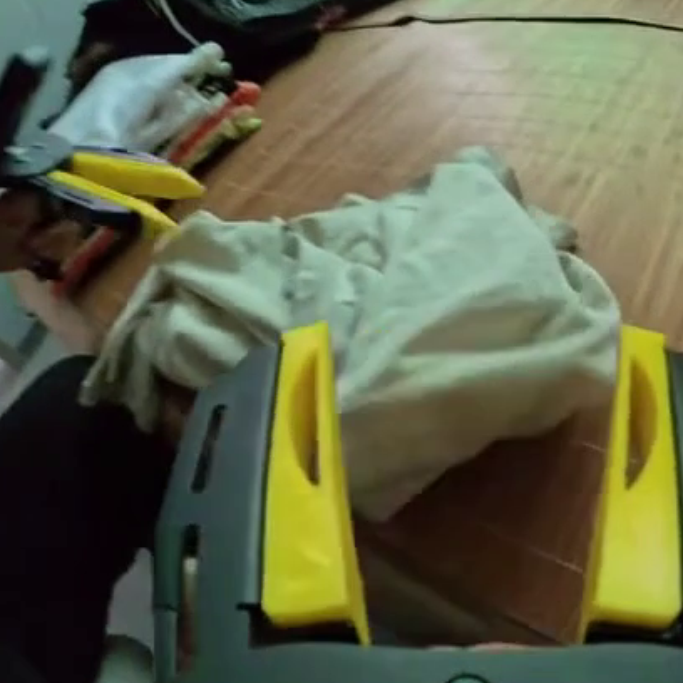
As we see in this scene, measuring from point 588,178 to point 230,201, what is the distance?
421 millimetres

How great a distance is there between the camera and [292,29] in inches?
32.60

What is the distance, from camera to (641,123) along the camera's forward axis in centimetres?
36.3

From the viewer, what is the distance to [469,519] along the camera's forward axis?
238 mm

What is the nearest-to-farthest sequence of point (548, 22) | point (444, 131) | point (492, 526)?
point (492, 526) < point (444, 131) < point (548, 22)

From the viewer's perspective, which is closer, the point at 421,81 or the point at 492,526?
the point at 492,526

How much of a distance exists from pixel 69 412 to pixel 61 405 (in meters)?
0.013

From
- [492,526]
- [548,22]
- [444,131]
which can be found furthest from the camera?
[548,22]

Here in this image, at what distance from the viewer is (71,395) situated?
48.0 centimetres

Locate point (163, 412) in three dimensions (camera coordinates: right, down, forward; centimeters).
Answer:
(-16.3, 6.2, 41.7)

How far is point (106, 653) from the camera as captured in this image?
44.6 centimetres

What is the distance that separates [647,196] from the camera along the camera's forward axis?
1.016 feet

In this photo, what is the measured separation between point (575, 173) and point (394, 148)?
213mm

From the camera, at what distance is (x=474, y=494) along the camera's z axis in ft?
0.802

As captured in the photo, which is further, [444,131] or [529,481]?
[444,131]

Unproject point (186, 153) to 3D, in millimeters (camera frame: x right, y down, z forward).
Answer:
(-237, -268, 656)

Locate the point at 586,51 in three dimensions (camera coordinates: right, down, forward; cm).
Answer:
(29.3, -38.5, 48.0)

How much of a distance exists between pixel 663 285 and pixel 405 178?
27.6 centimetres

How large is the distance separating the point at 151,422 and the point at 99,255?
34.7 centimetres

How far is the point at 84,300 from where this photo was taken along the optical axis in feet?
1.989

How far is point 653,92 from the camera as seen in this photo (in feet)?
1.256

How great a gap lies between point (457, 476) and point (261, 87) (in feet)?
2.696
